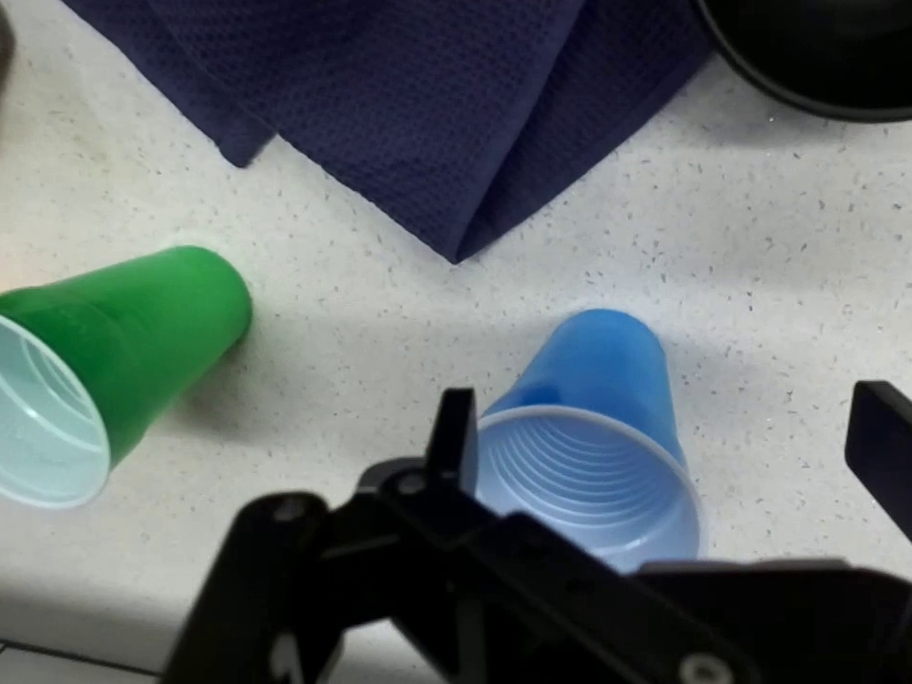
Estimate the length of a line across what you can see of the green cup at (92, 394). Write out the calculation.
Physical size ~ 8.0 cm
Edge pixels: (65, 280), (111, 471)
Apparent size = sqrt((111 - 65)**2 + (471 - 280)**2) = 196 px
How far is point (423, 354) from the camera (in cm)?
36.4
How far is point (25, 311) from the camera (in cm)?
25.4
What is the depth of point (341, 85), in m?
0.287
